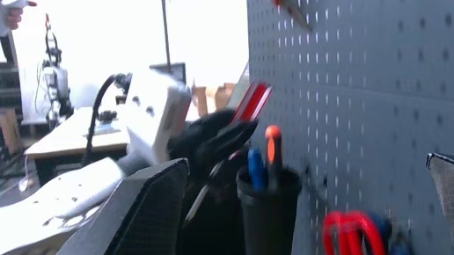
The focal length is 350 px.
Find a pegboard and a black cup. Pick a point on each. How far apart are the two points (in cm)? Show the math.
Pegboard: at (449, 68), depth ≈ 24.0 cm
Black cup: at (268, 211), depth ≈ 41.3 cm
Offset across the image ≈ 18.6 cm
Depth offset = 41.3 - 24.0 = 17.3 cm
Distance = √(offset across the image² + depth offset²) = √(18.6² + 17.3²) = 25.4 cm
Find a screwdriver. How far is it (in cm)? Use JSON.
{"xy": [273, 132], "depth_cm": 45.3}
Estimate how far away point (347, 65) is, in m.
0.36
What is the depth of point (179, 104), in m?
0.24
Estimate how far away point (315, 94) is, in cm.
43.0
